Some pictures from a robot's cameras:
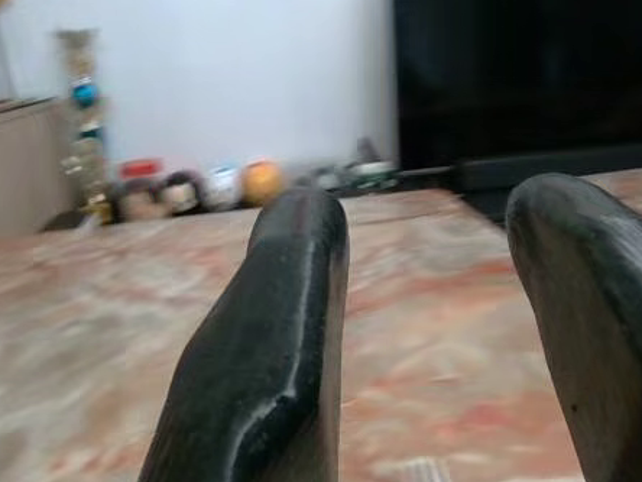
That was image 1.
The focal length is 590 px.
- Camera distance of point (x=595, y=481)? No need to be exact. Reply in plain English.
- From the look of it, point (x=595, y=481) is 8cm from the camera.
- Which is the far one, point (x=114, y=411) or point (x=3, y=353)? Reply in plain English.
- Of point (x=114, y=411) and point (x=3, y=353), the one with the larger depth is point (x=3, y=353).
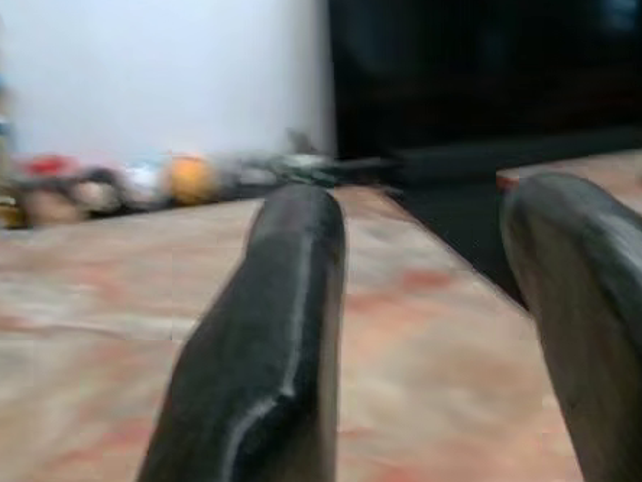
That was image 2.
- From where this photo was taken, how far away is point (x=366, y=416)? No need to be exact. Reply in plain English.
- The depth of point (x=366, y=416) is 40cm.
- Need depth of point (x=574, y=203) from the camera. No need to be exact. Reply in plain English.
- The range from the camera to point (x=574, y=203) is 8cm.
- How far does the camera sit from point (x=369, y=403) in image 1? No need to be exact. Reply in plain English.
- Looking through the camera, point (x=369, y=403) in image 1 is about 44cm away.
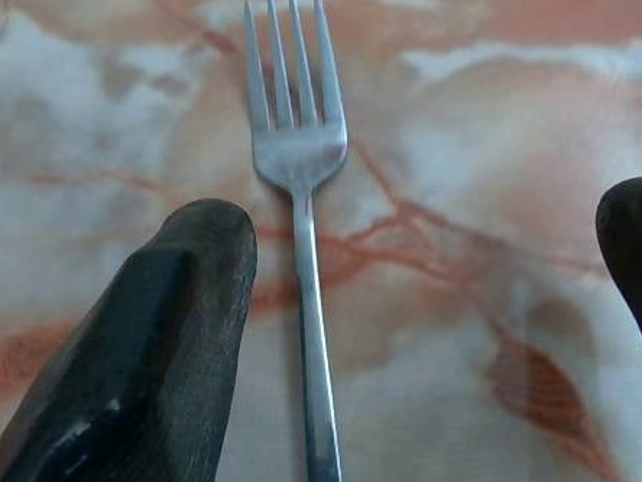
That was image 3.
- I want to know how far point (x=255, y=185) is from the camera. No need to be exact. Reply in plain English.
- Along the camera's viewing axis, point (x=255, y=185) is 15cm out.
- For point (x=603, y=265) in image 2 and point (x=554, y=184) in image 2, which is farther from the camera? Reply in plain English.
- Between point (x=554, y=184) in image 2 and point (x=603, y=265) in image 2, the one that lies farther from the camera is point (x=554, y=184) in image 2.
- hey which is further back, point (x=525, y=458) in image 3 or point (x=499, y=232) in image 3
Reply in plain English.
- Of the pair point (x=525, y=458) in image 3 and point (x=499, y=232) in image 3, the one farther out is point (x=499, y=232) in image 3.
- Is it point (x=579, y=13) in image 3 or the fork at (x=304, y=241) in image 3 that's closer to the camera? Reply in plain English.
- Between point (x=579, y=13) in image 3 and the fork at (x=304, y=241) in image 3, the one more in the foreground is the fork at (x=304, y=241) in image 3.
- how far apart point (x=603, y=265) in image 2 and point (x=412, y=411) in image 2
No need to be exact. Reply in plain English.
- The actual distance between point (x=603, y=265) in image 2 and point (x=412, y=411) in image 2 is close to 35cm.
